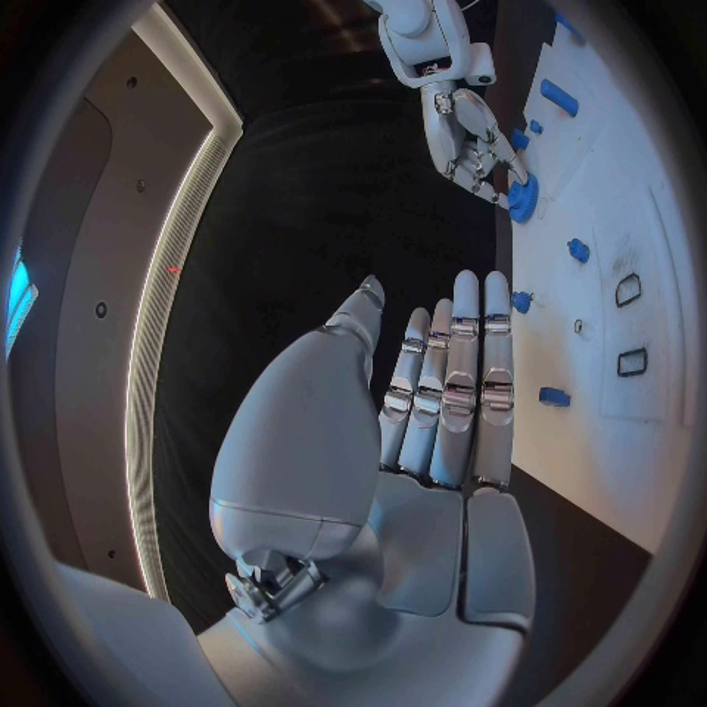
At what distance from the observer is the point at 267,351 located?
0.65 m

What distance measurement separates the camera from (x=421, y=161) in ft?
2.05

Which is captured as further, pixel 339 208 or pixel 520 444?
pixel 339 208

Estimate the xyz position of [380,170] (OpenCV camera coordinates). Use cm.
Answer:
(9.1, -57.2, 65.1)

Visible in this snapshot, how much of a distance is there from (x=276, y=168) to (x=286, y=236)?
399 millimetres

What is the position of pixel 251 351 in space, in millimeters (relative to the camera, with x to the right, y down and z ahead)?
(-380, -9, 661)

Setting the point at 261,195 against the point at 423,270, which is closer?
the point at 423,270

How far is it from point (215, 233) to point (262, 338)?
24.88 inches

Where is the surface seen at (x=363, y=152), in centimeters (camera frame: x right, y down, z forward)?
(2.5, -68.0, 68.1)

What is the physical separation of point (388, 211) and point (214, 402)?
873 millimetres

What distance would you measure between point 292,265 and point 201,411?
0.62 meters

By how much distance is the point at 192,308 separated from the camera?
781 mm

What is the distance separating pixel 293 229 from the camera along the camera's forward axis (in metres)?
0.69

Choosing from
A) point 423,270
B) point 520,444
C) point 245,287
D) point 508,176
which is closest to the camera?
point 520,444

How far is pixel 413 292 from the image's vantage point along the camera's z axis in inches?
22.46

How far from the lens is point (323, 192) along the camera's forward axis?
687 millimetres

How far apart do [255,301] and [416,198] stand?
2.143 feet

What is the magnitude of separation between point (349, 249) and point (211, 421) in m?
0.75

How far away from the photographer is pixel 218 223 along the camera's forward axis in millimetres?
824

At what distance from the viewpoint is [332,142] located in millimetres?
726

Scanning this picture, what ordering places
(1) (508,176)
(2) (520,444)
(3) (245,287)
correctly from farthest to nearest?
(3) (245,287), (1) (508,176), (2) (520,444)

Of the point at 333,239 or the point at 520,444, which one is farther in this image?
the point at 333,239

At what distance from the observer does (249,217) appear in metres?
0.76
